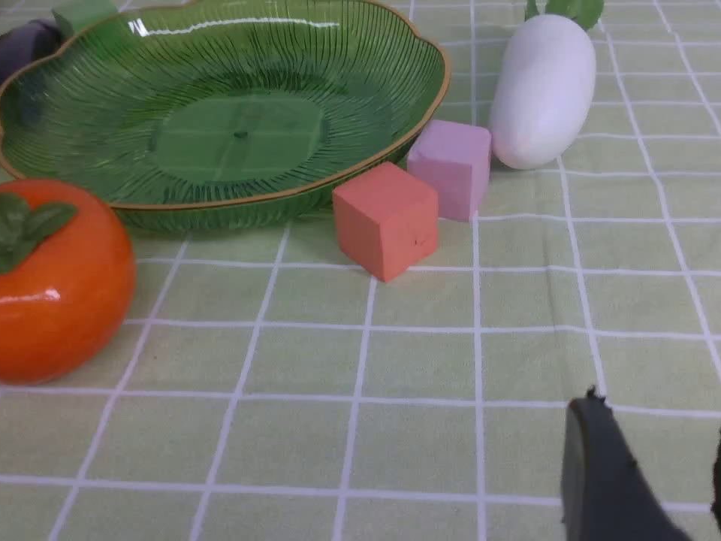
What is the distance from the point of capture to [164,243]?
34.9 cm

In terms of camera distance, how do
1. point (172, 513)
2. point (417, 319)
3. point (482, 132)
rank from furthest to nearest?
point (482, 132)
point (417, 319)
point (172, 513)

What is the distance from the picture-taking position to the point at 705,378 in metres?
0.260

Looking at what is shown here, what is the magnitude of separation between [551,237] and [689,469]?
132 mm

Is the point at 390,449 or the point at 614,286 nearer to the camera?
the point at 390,449

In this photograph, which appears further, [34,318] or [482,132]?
[482,132]

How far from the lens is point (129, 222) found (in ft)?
1.074

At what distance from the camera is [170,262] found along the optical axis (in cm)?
33.7

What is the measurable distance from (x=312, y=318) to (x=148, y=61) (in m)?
0.252

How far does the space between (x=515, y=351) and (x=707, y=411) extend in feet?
0.245

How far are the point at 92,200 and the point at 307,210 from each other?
0.320ft

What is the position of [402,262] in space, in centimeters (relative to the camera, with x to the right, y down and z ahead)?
(1.9, -0.4, 31.5)

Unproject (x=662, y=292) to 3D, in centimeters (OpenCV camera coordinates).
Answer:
(13.4, 1.0, 29.6)

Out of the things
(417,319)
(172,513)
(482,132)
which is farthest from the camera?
(482,132)

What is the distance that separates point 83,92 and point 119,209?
0.482ft

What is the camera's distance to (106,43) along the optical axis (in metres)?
0.450

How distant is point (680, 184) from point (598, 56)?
152 mm

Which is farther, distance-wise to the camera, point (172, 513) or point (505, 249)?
point (505, 249)

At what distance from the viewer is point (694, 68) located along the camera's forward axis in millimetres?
444

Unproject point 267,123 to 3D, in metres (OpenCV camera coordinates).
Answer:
(-0.057, -0.091, 0.427)

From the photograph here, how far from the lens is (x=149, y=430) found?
264 mm

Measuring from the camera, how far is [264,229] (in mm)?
352

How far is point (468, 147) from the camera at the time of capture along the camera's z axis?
1.091ft
